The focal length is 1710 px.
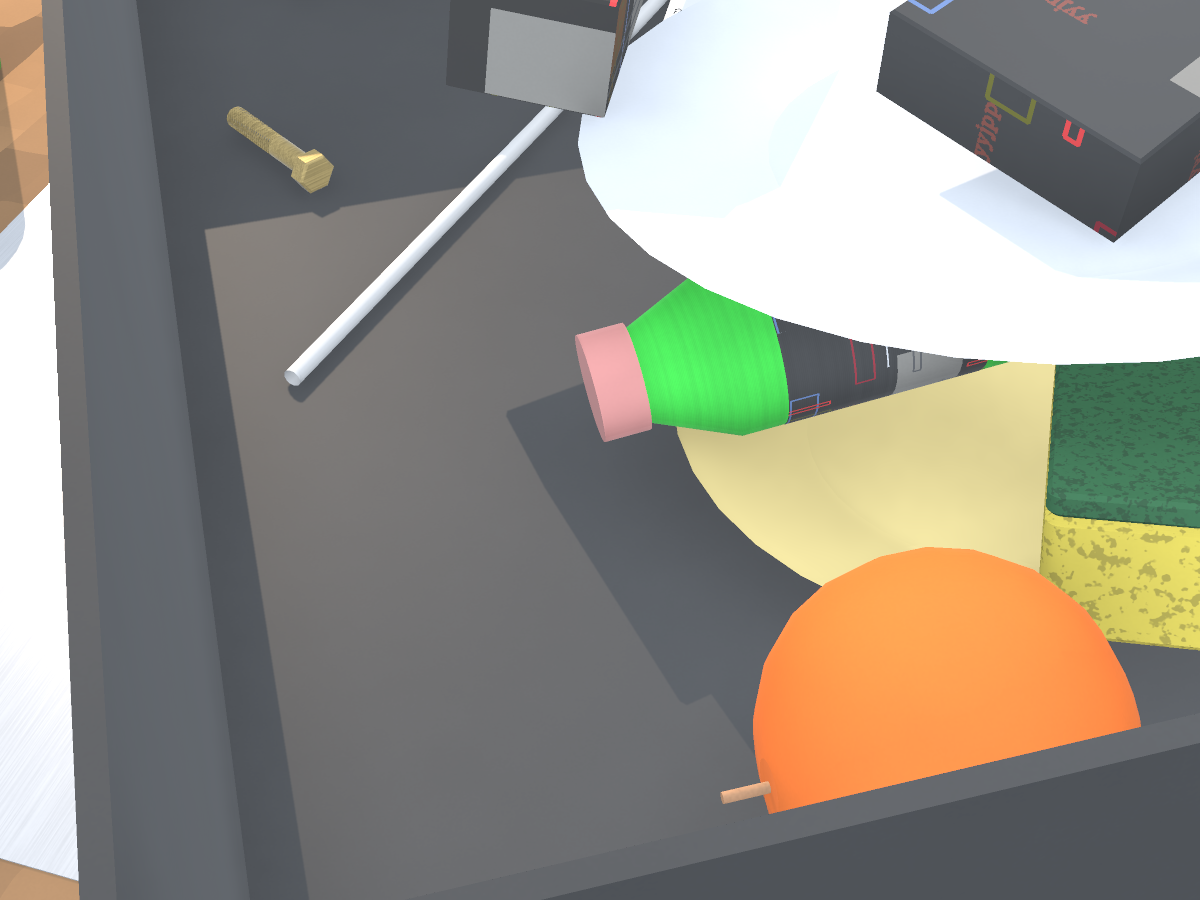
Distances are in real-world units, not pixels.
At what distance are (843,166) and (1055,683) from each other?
0.191 metres

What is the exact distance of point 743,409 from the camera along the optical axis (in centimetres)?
44.9

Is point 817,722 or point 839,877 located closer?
point 839,877

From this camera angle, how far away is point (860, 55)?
0.526 meters

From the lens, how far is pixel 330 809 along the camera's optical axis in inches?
15.87

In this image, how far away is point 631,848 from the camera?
0.647ft

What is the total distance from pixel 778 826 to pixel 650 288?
362mm

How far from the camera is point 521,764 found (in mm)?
412

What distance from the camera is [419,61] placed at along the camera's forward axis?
655 millimetres

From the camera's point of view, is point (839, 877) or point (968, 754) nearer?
point (839, 877)

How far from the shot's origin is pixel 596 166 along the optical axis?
460 millimetres

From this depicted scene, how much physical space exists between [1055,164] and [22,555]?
294 mm

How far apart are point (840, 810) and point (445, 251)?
1.273ft

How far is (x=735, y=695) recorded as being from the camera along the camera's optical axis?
0.426 metres

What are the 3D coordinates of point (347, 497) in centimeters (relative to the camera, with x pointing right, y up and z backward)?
(-7.1, -1.3, -48.0)

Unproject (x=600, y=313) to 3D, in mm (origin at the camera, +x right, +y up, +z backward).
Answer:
(0, 43, -539)

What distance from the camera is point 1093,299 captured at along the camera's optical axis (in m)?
0.399

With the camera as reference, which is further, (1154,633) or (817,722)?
(1154,633)

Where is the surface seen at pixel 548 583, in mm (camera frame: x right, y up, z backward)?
(-14, -36, -455)

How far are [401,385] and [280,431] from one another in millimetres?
39

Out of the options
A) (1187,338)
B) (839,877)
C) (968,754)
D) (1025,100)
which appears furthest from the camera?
(1025,100)

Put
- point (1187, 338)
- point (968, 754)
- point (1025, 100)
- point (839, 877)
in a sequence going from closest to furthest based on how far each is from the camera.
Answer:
point (839, 877) < point (968, 754) < point (1187, 338) < point (1025, 100)

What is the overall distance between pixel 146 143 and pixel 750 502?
0.248 m
